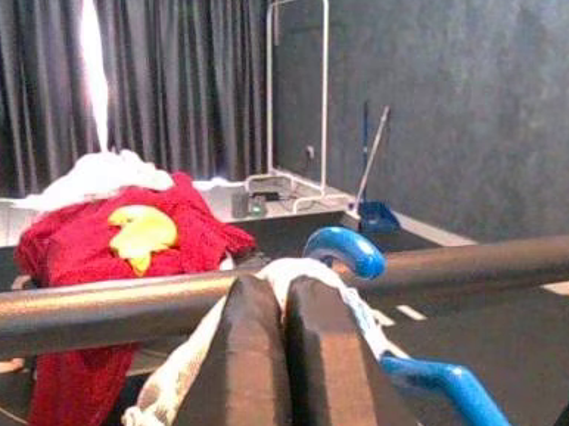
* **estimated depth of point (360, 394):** 69 mm.
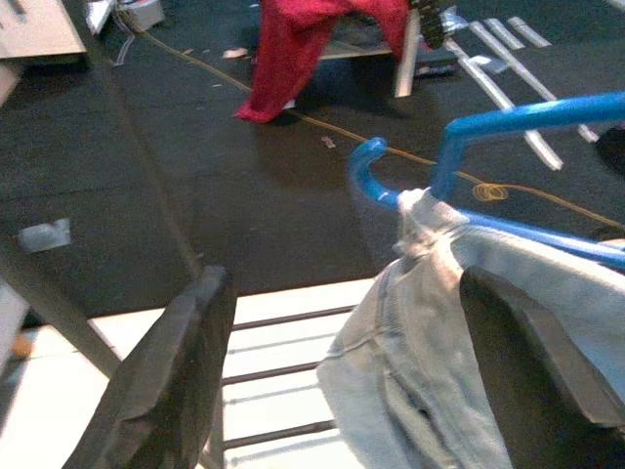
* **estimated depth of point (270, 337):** 887 mm.
